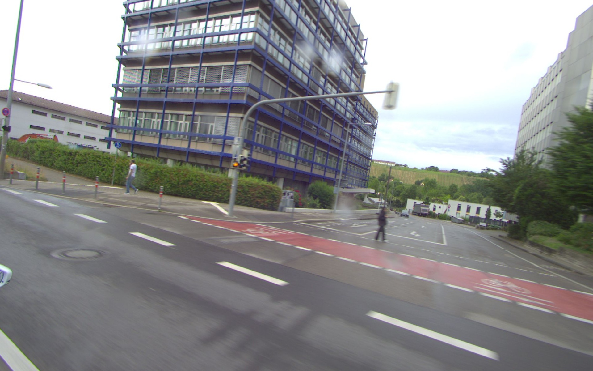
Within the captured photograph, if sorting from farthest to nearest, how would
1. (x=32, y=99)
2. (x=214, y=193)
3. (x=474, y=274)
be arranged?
1. (x=32, y=99)
2. (x=214, y=193)
3. (x=474, y=274)

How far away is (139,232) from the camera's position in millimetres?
7772

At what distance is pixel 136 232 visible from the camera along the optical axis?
7.65 metres

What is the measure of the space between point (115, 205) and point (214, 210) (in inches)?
173

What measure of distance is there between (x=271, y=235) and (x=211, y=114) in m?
16.4

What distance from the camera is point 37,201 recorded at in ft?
34.4

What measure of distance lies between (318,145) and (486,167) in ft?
61.1

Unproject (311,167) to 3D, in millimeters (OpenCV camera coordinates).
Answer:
(1504, -2727, 32784)

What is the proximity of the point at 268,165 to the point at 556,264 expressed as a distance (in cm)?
2028

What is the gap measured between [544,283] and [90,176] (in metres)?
26.8

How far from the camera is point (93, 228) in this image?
7.30m

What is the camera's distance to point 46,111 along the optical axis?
71.3 metres

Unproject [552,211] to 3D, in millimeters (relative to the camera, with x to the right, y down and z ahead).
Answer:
(20191, 1311, 24138)

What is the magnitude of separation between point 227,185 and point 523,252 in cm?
1994

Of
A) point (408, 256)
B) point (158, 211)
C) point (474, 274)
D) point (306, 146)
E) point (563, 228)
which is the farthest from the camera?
point (306, 146)

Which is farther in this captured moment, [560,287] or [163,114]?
[163,114]

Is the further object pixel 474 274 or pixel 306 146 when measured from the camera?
pixel 306 146

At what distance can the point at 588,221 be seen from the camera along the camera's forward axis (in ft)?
74.2

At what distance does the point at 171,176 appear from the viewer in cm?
1909

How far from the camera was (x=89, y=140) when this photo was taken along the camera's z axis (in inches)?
3137

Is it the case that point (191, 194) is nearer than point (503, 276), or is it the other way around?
point (503, 276)

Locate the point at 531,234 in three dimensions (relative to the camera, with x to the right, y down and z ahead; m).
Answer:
(18.78, 3.15, 24.51)

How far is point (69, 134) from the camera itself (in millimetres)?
75900
